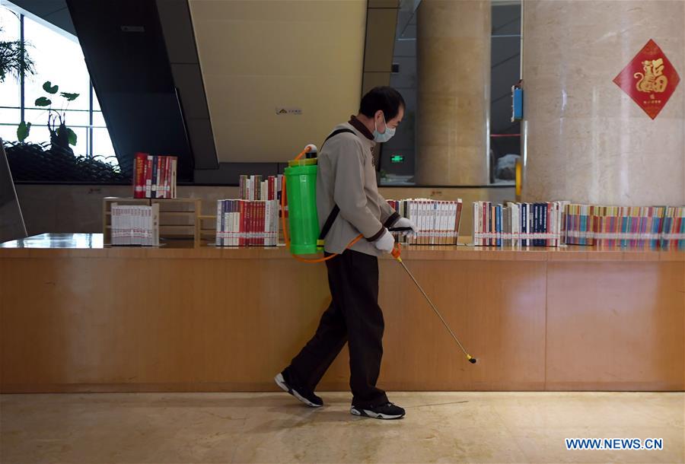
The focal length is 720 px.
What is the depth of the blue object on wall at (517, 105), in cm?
519.9
